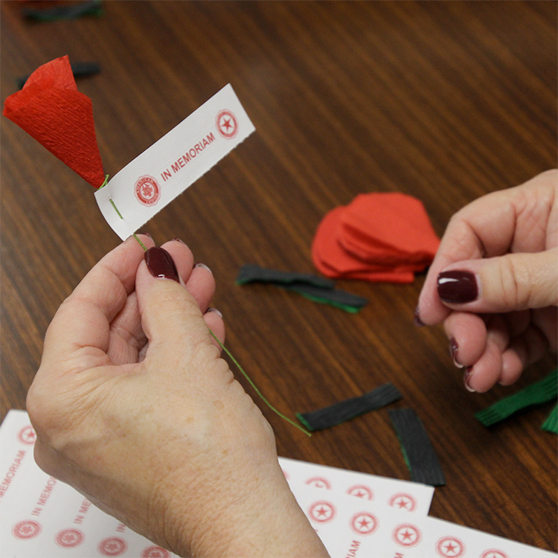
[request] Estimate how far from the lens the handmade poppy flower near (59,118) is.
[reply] 0.313 m.
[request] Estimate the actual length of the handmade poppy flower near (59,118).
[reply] 0.043 m.
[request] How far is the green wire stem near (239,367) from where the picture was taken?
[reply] 0.394 m.
